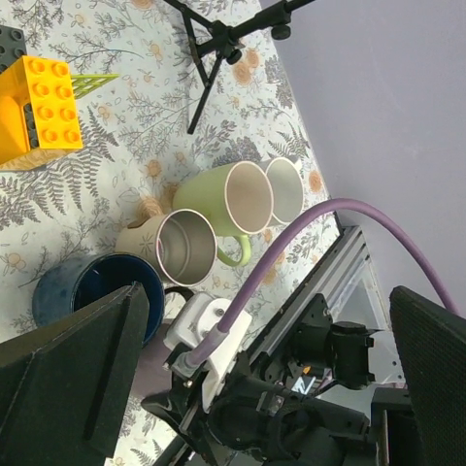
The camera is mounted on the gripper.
[request] If the arm on the image's right takes whichever of the two is further right, which does it take, the navy mug at x=68, y=276 or the tan mug at x=174, y=242? Return JSON.
[reply] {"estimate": "the tan mug"}
[request] From the viewpoint of someone looking back toward the camera, is the navy mug at x=68, y=276 left of the tan mug at x=174, y=242? Return JSON.
[reply] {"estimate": "no"}
